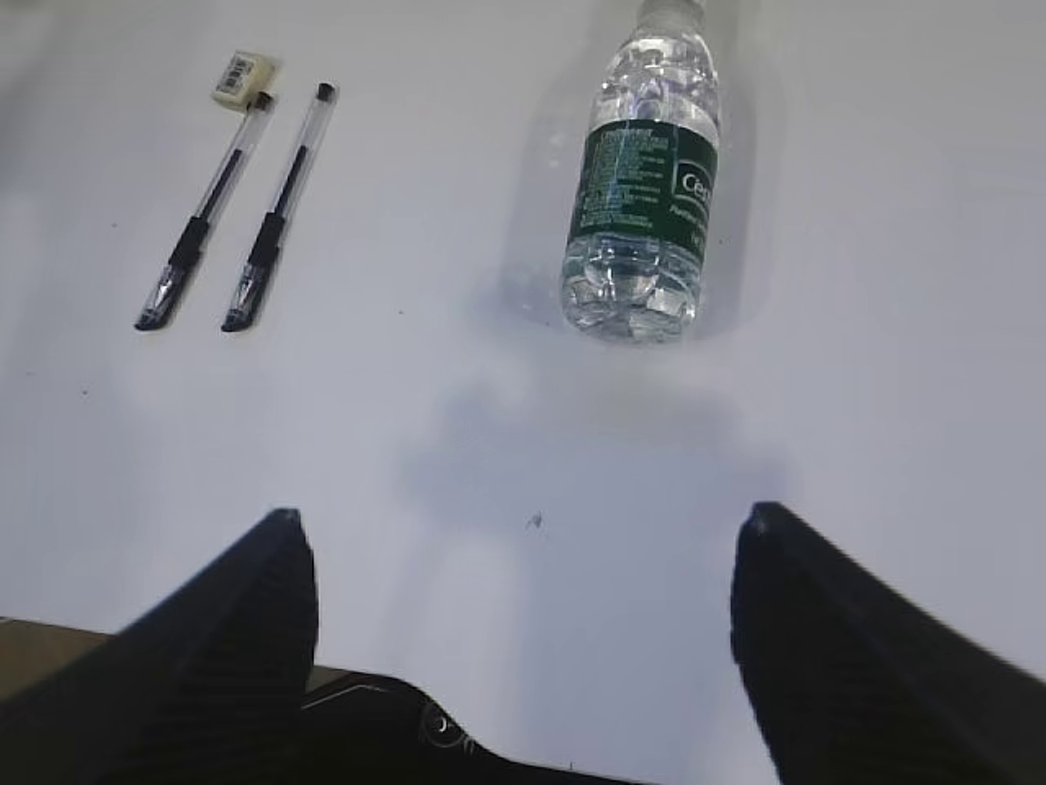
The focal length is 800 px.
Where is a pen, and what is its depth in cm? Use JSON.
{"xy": [255, 277], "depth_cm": 42.5}
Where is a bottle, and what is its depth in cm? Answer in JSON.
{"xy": [633, 260], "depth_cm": 32.8}
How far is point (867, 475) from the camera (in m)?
0.34
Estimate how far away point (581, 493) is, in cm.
36.0
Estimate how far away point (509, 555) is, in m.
0.36
